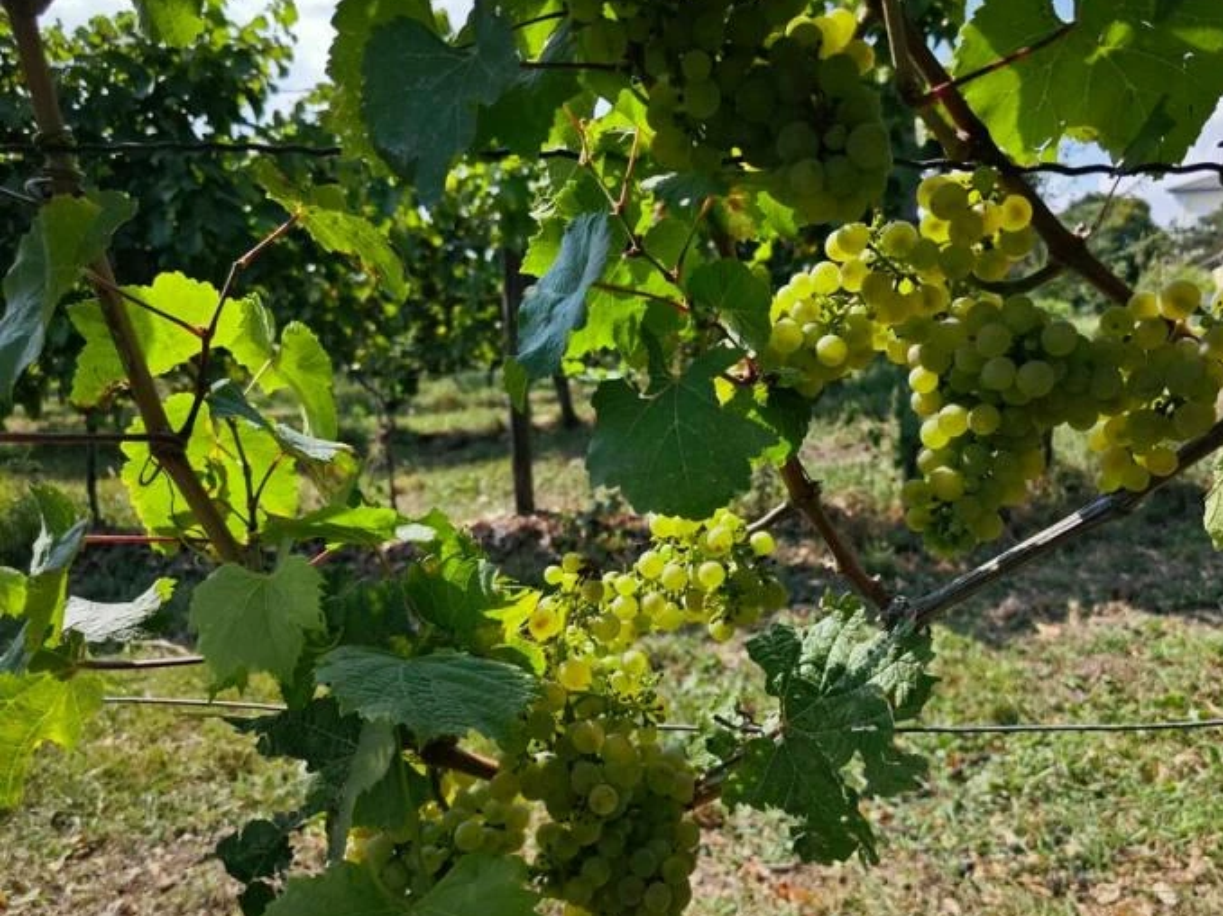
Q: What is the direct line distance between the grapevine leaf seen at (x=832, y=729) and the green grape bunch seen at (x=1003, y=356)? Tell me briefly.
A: Estimated: 216 millimeters.
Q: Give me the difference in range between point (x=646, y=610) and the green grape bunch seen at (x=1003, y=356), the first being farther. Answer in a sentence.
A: I'd say 100 millimeters.
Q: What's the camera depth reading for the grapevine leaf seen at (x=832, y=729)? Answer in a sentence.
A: Its depth is about 725 millimeters.
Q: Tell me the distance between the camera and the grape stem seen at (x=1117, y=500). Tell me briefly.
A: Close to 688 millimeters.
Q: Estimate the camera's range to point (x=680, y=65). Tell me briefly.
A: Depth: 599 millimeters.
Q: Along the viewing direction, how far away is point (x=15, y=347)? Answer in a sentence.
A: That's 677 millimeters.
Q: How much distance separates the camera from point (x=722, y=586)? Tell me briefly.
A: 751 millimeters or so.
